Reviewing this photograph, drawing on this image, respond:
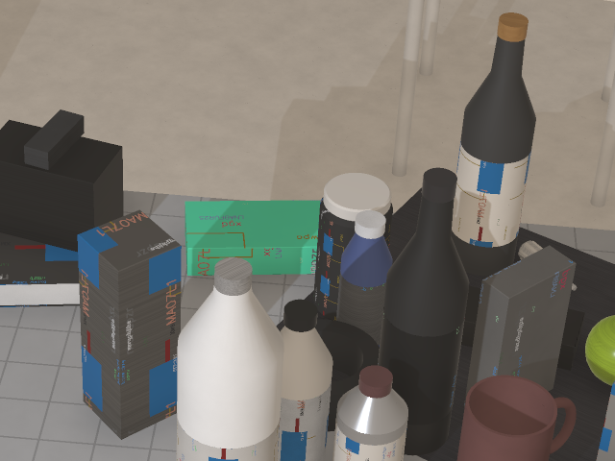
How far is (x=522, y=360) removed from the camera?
5.446 ft

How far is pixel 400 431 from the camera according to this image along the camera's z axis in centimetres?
154.3

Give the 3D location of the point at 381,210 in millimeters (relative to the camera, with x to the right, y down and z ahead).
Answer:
(74, -20, 1717)

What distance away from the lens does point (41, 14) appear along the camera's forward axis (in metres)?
3.671

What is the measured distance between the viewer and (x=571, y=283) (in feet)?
5.407

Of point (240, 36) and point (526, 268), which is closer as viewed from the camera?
point (526, 268)

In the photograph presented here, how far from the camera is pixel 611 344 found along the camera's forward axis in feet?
5.575

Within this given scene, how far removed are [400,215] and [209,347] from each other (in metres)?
0.626

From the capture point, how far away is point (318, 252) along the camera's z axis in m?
1.768

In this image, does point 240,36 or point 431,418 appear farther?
point 240,36

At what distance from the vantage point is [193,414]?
1409 millimetres

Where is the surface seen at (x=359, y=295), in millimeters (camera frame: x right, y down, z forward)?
(52, 65, 1700)

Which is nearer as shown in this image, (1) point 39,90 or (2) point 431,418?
(2) point 431,418

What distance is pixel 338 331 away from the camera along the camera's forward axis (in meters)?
1.712

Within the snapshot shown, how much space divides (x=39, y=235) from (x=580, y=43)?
210.4cm

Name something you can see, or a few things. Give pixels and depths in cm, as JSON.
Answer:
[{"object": "box", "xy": [130, 322], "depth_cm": 156.1}]

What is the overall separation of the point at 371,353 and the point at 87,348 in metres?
0.280

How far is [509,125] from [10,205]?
0.535 m
